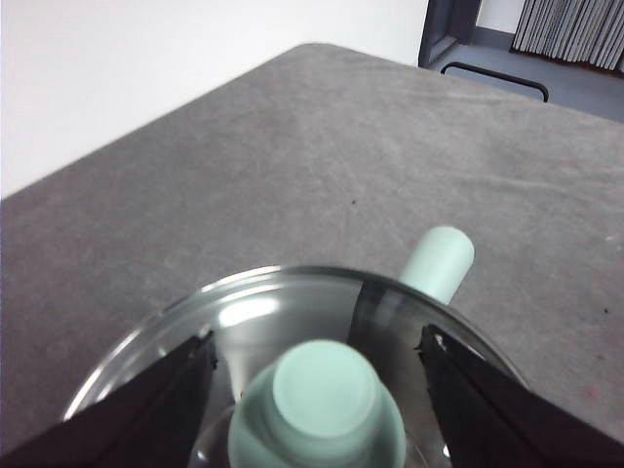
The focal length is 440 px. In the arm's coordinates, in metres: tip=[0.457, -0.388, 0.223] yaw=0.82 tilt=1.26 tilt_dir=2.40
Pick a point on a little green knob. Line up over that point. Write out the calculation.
Little green knob: pixel (324, 393)
Where the gripper would land: (322, 340)
Error right in the image: about 0.000 m
Error up in the image: about -0.016 m
Image right, in the arm's axes = (cos(yaw), sin(yaw)) = (cos(0.82), sin(0.82)) = (0.682, 0.731)
Image up, in the arm's axes = (-sin(yaw), cos(yaw)) = (-0.731, 0.682)
Move = error right * image right + error up * image up = 0.000 * (0.682, 0.731) + (-0.016) * (-0.731, 0.682) = (0.012, -0.011) m
Target = tip + move = (0.457, -0.388) + (0.012, -0.011) = (0.469, -0.399) m
Distance to move = sqrt(0.012^2 + (-0.011)^2) = 0.016 m
Lined up to begin with (within 0.02 m)? 0.016 < 0.02, so yes
